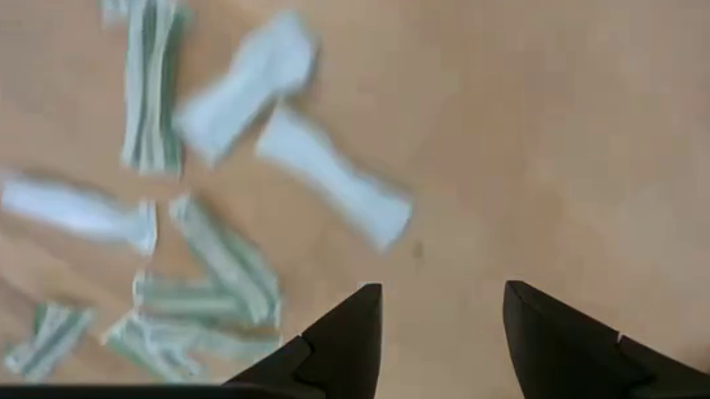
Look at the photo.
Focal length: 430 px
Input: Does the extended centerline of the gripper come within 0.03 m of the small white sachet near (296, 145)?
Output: No
